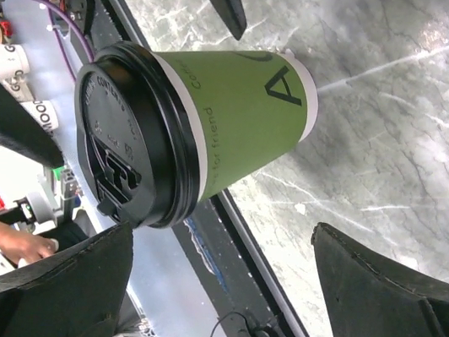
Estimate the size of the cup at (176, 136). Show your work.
Real size ~ 12.1 cm
Opposite edges: (79, 130), (295, 145)
Apparent size = sqrt((295 - 79)**2 + (145 - 130)**2) = 217 px
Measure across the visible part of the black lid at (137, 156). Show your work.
Real size ~ 8.0 cm
Opposite edges: (106, 48), (159, 227)
Apparent size = sqrt((159 - 106)**2 + (227 - 48)**2) = 187 px
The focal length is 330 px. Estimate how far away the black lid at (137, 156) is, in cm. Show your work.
Distance = focal length * real size / apparent size = 330 * 8.0 / 187 = 14.1 cm
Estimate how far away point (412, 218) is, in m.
0.182
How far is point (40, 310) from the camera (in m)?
0.079
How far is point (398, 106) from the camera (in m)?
0.167
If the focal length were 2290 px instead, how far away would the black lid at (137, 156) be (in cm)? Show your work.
Distance = focal length * real size / apparent size = 2290 * 8.0 / 187 = 98.0 cm
